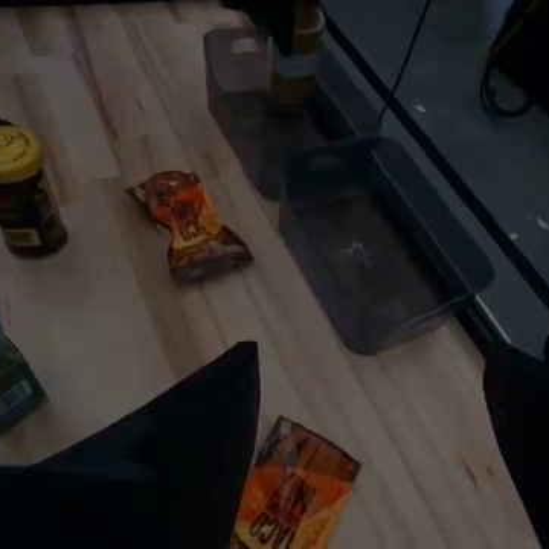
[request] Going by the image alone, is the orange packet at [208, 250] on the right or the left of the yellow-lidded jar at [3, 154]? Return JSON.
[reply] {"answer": "right"}
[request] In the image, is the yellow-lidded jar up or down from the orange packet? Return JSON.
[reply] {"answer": "up"}
